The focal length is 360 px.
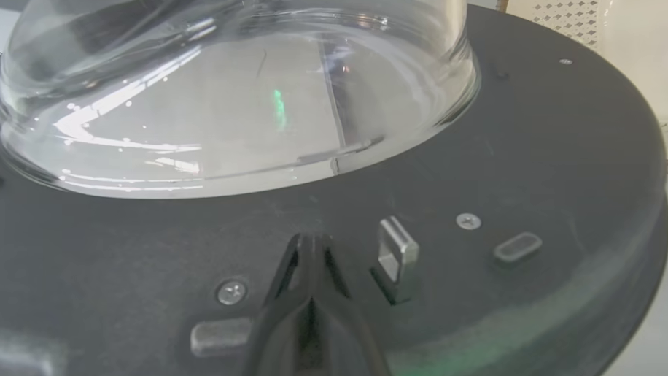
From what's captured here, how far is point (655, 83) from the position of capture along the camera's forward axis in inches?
16.45

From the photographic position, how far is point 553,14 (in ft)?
1.255

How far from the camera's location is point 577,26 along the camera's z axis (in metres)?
0.402

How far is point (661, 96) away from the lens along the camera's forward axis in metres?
0.413
